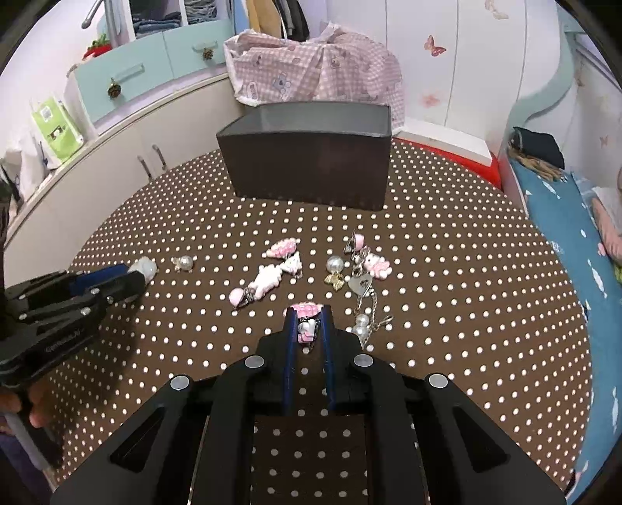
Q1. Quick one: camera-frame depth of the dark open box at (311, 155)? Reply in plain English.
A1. The photo places the dark open box at (311, 155) at a depth of 17.1 cm.

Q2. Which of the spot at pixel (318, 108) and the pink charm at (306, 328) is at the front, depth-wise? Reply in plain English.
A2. Comparing how far the spot at pixel (318, 108) and the pink charm at (306, 328) are from the camera, the nearer is the pink charm at (306, 328).

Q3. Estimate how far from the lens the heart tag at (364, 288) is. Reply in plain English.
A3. Relative to the camera, the heart tag at (364, 288) sits at a depth of 14.8 cm.

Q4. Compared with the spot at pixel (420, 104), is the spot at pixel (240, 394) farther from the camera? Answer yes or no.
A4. no

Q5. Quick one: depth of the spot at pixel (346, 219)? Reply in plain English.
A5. The camera is separated from the spot at pixel (346, 219) by 19.2 cm.

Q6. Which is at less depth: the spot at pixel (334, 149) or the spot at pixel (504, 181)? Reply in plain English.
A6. Out of the spot at pixel (334, 149) and the spot at pixel (504, 181), closest to the camera is the spot at pixel (334, 149).

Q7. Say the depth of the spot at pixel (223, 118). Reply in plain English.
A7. The depth at the spot at pixel (223, 118) is 85.4 cm.

